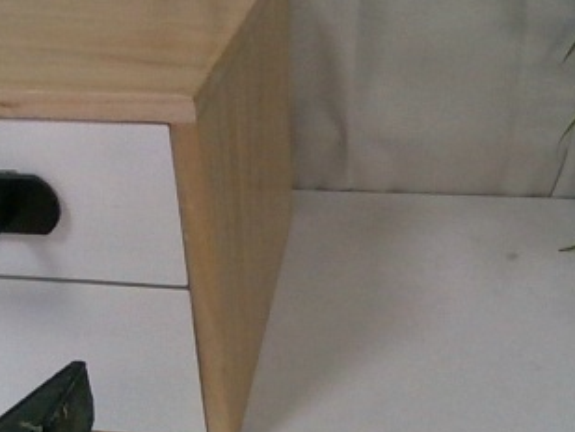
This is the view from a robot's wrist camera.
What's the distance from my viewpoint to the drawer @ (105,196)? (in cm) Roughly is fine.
31 cm

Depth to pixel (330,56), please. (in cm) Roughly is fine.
56 cm

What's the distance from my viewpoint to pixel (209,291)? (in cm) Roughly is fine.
34 cm

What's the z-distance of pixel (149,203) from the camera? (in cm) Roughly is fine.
31 cm

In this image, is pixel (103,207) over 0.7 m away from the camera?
no

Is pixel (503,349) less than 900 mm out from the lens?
yes

